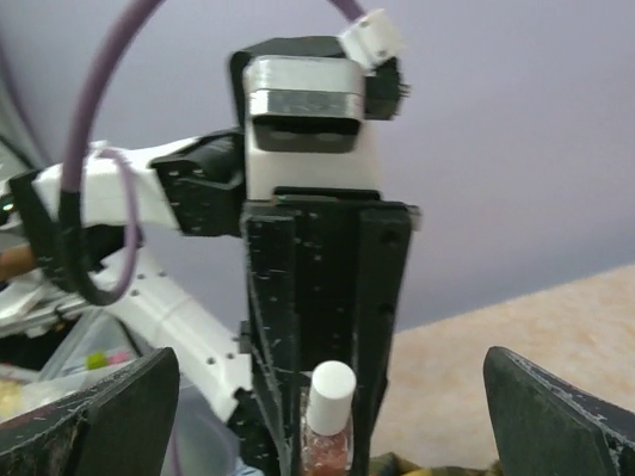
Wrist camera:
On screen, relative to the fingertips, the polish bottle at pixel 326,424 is lower.
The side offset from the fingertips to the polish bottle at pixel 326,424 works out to 0.4 centimeters left.
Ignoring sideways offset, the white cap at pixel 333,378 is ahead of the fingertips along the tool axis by 1.3 centimeters.
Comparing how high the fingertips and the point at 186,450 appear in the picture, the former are higher.
